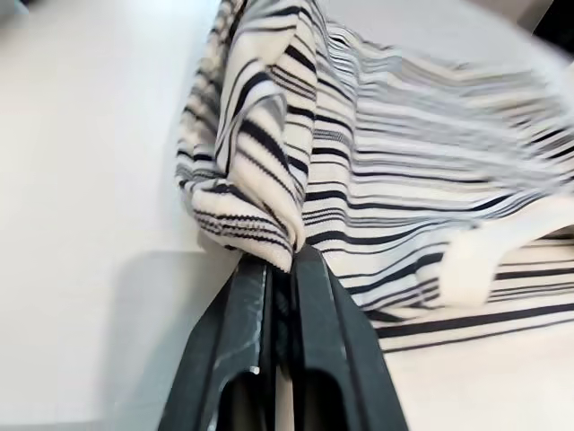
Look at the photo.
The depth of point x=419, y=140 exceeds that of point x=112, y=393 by 11 cm.
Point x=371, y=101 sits 19 cm from the camera.
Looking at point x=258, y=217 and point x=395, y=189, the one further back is point x=395, y=189.
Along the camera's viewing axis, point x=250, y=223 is 7 cm out.
